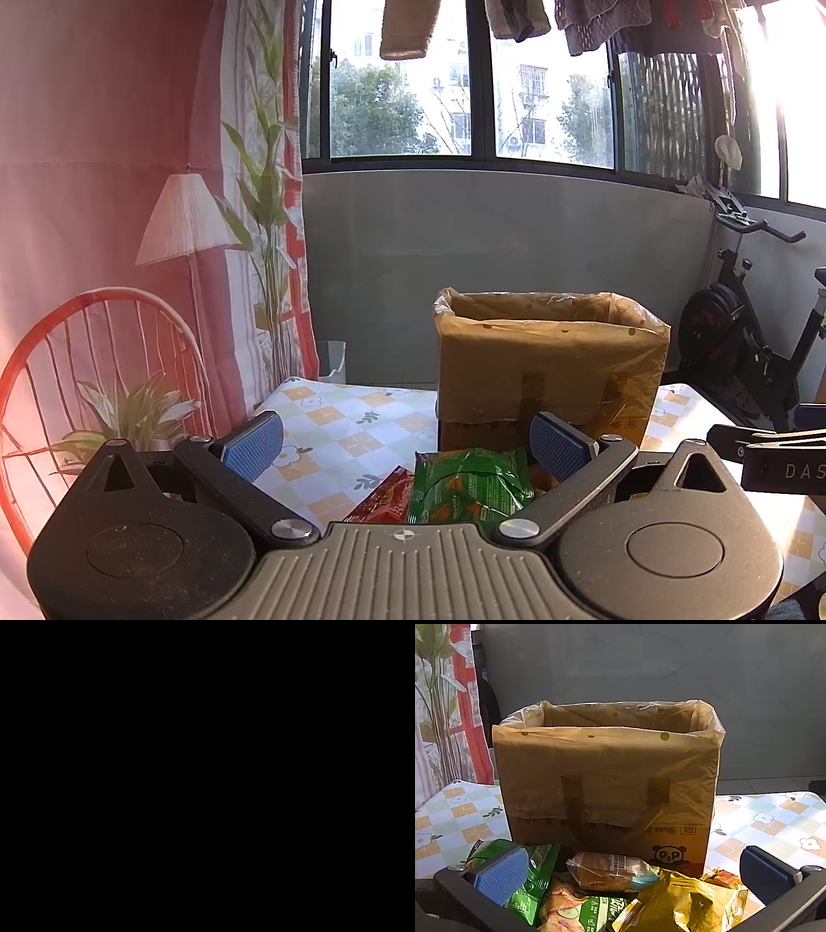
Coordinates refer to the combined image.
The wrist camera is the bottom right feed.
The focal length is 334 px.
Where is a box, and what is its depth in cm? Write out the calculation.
Location: (608, 776)
Endpoints: (496, 758), (715, 791)
Apparent size = sqrt((715 - 496)^2 + (791 - 758)^2) = 221 px
Actual size: about 29.2 cm
Depth = focal length * actual size / apparent size = 334 * 29.2 / 221 = 44.1 cm
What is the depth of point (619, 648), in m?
1.544
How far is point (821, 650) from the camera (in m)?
1.538
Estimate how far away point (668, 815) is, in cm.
42.7
